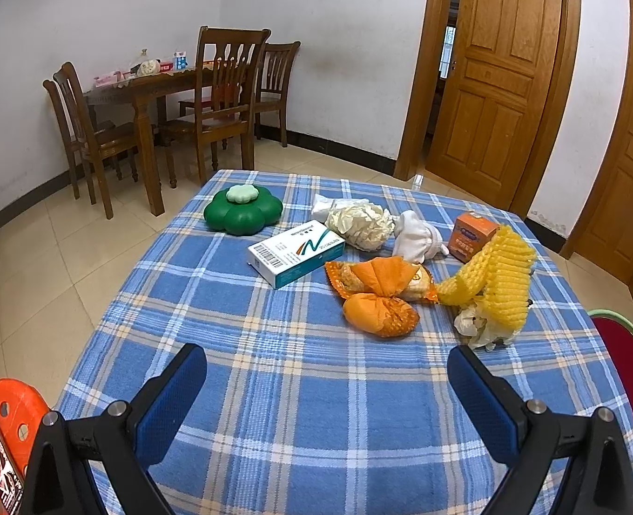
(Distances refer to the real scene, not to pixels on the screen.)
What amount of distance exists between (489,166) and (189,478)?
7.390 ft

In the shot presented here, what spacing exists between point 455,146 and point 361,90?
834 mm

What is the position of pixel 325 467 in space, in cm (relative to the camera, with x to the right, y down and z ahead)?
(0.4, 13.0, 14.4)

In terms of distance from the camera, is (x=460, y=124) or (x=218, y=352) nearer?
(x=218, y=352)

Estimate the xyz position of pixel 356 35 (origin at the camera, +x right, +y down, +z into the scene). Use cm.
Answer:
(26.1, -156.4, 155.6)

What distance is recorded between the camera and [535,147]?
1.346 m

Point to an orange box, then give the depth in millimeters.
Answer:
[474,237], 294 millimeters

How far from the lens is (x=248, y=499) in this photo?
12.2 cm

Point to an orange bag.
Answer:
[382,313]

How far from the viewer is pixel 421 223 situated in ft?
0.929

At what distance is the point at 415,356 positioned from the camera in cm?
21.3

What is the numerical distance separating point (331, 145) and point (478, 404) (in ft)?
7.488

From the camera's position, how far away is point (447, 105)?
1.817 m

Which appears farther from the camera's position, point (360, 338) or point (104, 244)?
point (104, 244)

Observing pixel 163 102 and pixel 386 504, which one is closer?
pixel 386 504

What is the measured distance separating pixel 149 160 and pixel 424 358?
4.721ft

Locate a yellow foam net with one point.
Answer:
[496, 277]

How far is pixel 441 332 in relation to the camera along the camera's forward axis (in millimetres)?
234

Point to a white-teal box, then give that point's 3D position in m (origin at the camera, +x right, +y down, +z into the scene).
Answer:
[296, 254], at (-0.020, -0.003, 0.276)

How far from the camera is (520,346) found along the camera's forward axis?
21.9cm

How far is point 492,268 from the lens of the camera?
7.81 inches

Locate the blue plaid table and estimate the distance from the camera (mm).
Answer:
[286, 398], 182 mm
